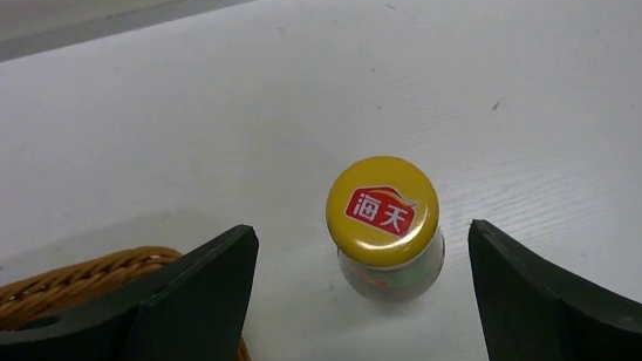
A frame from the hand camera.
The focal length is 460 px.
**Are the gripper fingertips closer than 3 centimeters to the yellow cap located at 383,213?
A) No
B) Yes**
B

